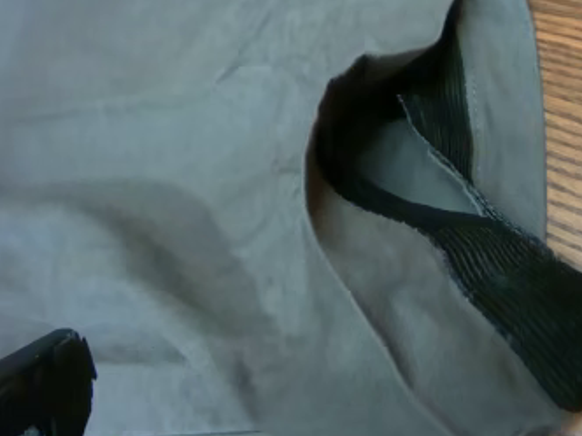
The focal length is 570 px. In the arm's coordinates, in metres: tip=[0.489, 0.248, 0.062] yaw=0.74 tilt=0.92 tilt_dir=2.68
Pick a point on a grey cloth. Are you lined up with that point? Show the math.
Grey cloth: pixel (56, 177)
Where the gripper would land if it went straight down: (449, 376)
Gap right in the image ≈ -0.184 m
Gap up in the image ≈ 0.088 m
Image right, in the arm's axes = (cos(yaw), sin(yaw)) = (cos(0.74), sin(0.74)) = (0.738, 0.674)
Image up, in the arm's axes = (-sin(yaw), cos(yaw)) = (-0.674, 0.738)
Move = gap right * image right + gap up * image up = -0.184 * (0.738, 0.674) + 0.088 * (-0.674, 0.738) = (-0.195, -0.059) m
Target = tip + move = (0.489, 0.248) + (-0.195, -0.059) = (0.294, 0.189) m
Distance to move = sqrt((-0.195)^2 + (-0.059)^2) = 0.204 m
Lined up (within 0.02 m)? 0.204 >= 0.02, so no
